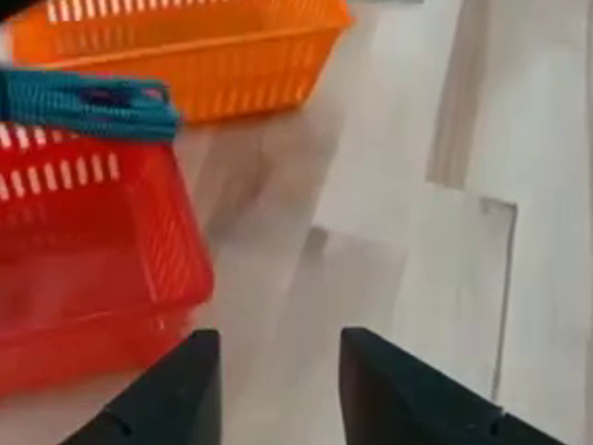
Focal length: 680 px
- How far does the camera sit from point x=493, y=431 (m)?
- 0.072m
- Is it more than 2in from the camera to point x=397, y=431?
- yes
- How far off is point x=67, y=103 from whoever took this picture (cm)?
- 21.7cm
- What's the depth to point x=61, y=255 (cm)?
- 28.9cm
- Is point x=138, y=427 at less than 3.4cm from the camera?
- no
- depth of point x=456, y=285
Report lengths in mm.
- 302mm
